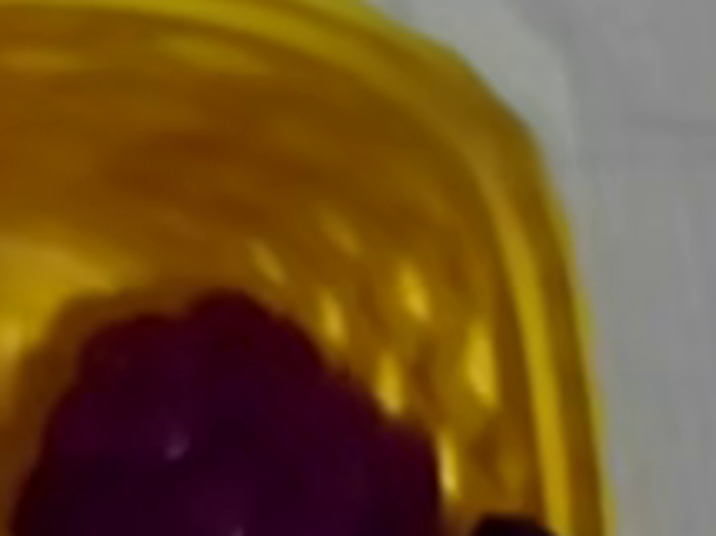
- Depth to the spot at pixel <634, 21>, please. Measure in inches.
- 13.5 in.
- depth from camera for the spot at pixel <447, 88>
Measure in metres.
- 0.202 m.
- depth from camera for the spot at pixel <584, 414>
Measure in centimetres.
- 20.7 cm.
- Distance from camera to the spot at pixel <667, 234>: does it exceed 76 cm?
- No.
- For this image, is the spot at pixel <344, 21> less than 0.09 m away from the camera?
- No.
